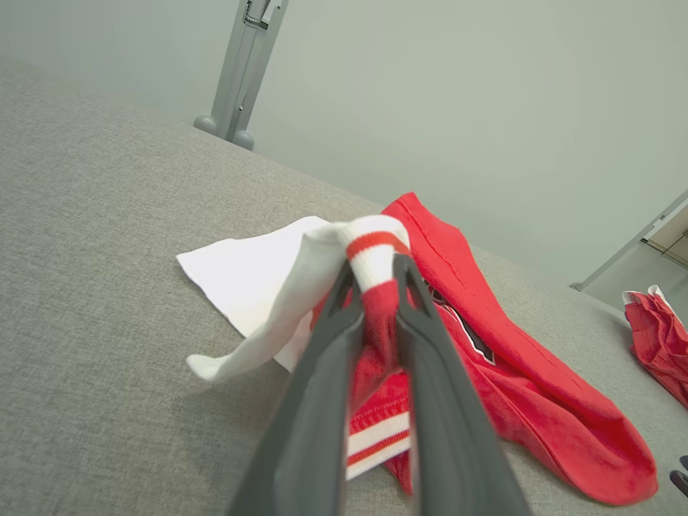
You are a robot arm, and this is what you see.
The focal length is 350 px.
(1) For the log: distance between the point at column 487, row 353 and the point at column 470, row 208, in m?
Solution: 0.560 meters
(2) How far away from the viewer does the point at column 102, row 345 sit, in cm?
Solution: 16.7 centimeters
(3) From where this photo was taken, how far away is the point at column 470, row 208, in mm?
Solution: 760 millimeters
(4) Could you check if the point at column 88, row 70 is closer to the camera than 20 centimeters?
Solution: no
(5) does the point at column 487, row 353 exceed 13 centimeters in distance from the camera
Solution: yes
